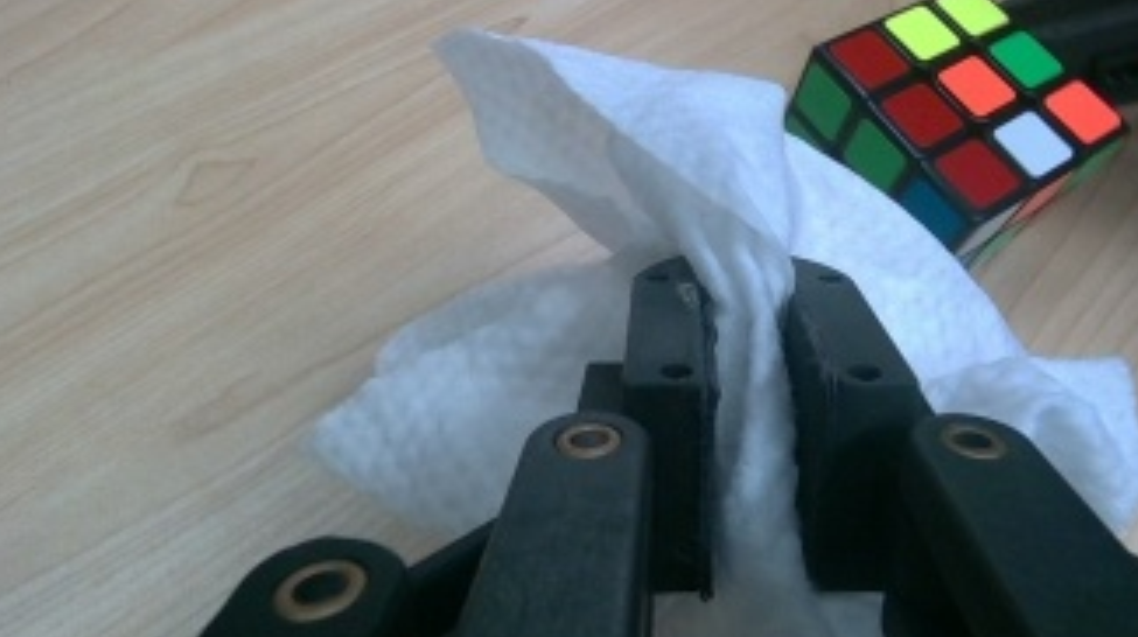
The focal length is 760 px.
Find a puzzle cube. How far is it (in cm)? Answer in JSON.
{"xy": [940, 103], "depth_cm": 16.9}
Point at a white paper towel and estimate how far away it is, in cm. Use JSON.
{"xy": [646, 145], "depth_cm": 10.2}
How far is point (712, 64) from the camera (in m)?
0.242
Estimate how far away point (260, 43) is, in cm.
22.0
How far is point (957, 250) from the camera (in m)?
0.163
